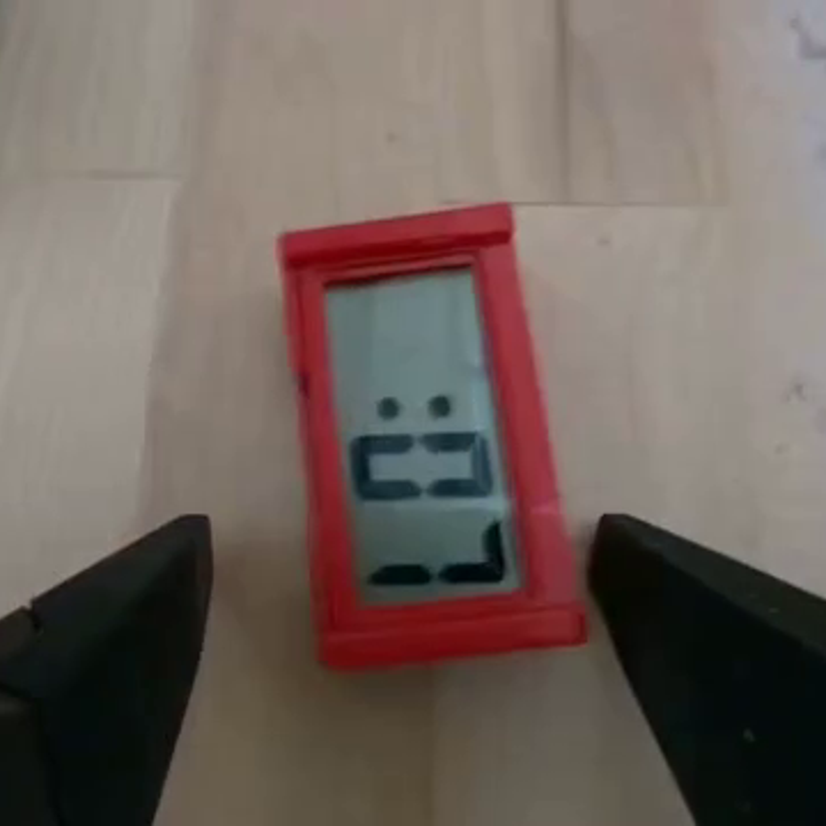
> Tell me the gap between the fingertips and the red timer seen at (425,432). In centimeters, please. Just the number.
1.7
